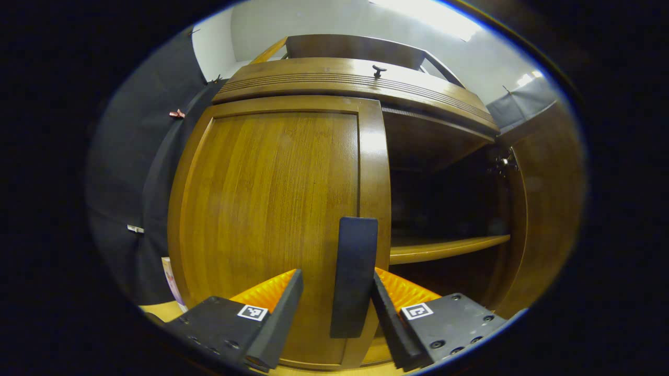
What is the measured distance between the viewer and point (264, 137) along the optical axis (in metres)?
0.179

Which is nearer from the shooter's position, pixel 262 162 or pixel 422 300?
pixel 422 300

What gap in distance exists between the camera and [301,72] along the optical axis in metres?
0.212

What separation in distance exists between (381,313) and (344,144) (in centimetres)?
18.3

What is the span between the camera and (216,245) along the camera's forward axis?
5.80 inches

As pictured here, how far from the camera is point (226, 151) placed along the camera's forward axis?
0.174 meters

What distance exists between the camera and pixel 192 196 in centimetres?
15.7

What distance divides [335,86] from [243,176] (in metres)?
0.189

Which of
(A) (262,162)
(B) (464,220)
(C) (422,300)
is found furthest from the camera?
(B) (464,220)

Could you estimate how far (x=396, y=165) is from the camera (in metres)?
0.487

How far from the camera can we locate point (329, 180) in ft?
0.559

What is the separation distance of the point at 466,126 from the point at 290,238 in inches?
13.67

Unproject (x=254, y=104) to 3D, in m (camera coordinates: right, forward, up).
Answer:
(-0.110, 0.189, 0.139)

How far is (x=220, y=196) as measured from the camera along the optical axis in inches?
6.33

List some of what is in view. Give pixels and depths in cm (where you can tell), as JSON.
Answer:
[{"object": "wooden shoe cabinet", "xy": [345, 78], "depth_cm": 20.9}, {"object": "shelf", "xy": [449, 248]}, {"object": "dark upright handle", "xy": [355, 277], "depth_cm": 11.2}]

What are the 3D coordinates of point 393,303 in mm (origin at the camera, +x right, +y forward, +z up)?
(37, 75, -78)

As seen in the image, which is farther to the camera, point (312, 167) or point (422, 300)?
point (312, 167)

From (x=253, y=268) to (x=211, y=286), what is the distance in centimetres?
8.1
